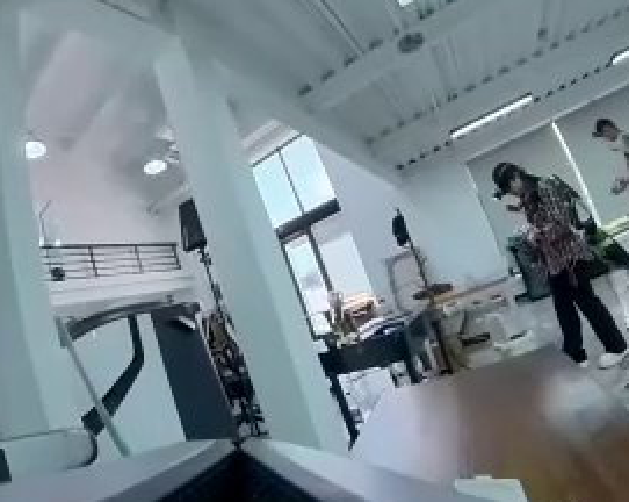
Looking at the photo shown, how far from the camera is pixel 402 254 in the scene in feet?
20.05

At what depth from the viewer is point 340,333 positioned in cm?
198.6

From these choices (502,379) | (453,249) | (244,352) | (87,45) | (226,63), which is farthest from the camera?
(453,249)

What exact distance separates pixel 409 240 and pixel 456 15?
6.330 feet

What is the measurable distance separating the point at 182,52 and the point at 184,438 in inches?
71.59

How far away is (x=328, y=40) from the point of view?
251.6 centimetres

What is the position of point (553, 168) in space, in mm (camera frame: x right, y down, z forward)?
(3579, -1220, 4894)

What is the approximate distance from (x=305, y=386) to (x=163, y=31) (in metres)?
1.82

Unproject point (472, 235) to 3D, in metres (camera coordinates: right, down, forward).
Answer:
(2.534, -0.251, 5.600)

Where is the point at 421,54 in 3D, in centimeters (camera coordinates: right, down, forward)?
(103.5, -179.6, 307.2)

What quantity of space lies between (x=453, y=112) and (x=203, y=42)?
3450 millimetres

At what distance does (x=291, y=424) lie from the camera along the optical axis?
132.4cm

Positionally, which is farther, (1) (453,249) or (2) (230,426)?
(1) (453,249)

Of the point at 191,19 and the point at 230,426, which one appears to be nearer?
the point at 230,426

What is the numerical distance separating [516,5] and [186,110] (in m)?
3.08

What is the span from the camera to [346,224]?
6.46 meters

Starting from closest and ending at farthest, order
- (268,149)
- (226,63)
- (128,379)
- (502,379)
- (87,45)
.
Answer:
(502,379) → (128,379) → (226,63) → (87,45) → (268,149)

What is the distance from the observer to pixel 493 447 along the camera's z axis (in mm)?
616

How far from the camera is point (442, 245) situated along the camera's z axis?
5.83m

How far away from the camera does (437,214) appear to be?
229.63 inches

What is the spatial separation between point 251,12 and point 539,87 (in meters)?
3.62

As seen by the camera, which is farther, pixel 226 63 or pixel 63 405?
pixel 226 63

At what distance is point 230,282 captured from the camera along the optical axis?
57.19 inches
